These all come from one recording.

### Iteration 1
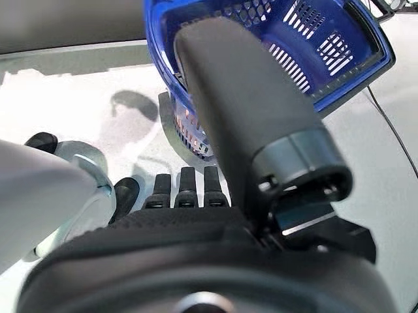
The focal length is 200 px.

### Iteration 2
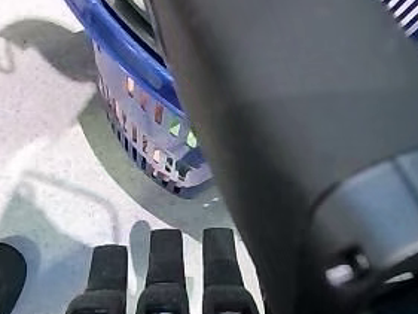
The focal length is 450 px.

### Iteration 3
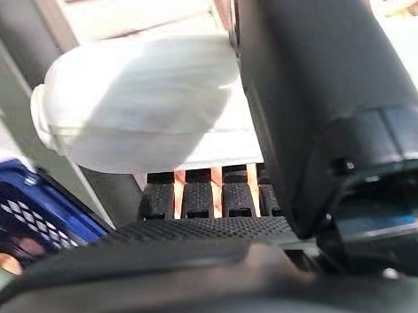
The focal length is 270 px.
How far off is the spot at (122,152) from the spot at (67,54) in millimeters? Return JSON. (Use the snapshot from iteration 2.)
{"answer_mm": 149}

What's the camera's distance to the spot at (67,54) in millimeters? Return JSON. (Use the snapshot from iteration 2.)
{"answer_mm": 595}

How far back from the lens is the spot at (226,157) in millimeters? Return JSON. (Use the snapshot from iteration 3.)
{"answer_mm": 126}

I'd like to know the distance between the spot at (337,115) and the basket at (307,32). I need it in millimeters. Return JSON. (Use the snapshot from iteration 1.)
{"answer_mm": 378}

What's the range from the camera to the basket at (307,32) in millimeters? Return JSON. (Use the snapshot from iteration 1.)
{"answer_mm": 506}

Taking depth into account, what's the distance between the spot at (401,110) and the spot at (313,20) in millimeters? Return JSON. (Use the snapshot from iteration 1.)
{"answer_mm": 668}

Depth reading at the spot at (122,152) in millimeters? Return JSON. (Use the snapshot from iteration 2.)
{"answer_mm": 566}

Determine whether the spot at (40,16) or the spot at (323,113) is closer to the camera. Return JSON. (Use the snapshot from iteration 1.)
{"answer": "spot at (323,113)"}

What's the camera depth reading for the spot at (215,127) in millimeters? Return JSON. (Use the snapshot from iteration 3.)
{"answer_mm": 119}

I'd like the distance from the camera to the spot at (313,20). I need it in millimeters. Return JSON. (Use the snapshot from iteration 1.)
{"answer_mm": 483}

